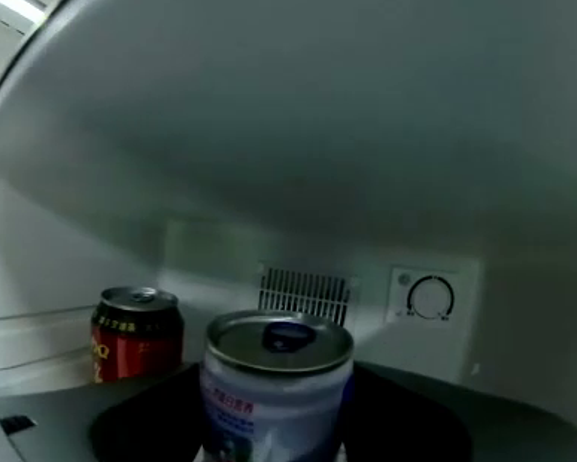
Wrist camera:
Can you estimate how far the spot at (339,294) is from the red can near (134,336), in millimeters?

172 mm

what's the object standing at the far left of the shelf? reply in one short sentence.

it's a red and black drink can.

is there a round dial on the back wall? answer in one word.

yes

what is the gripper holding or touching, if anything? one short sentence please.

it looks like it's holding a white and blue can between its black fingers.

